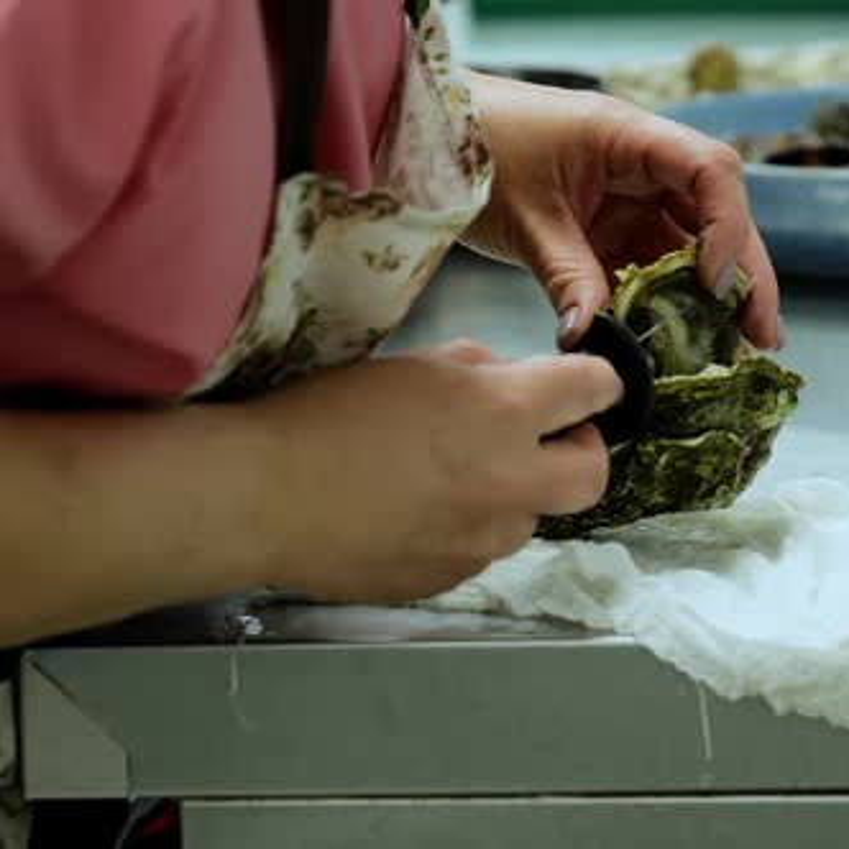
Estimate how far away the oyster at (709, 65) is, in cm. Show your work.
Edges: (685, 68), (741, 68)
Actual span ≈ 3.0 cm
Span in pixels = 741 - 685 = 56 px
Focal length ≈ 3330 px
Distance = focal length · actual span / span in pixels = 3330 · 3.0 / 56 = 178.4 cm
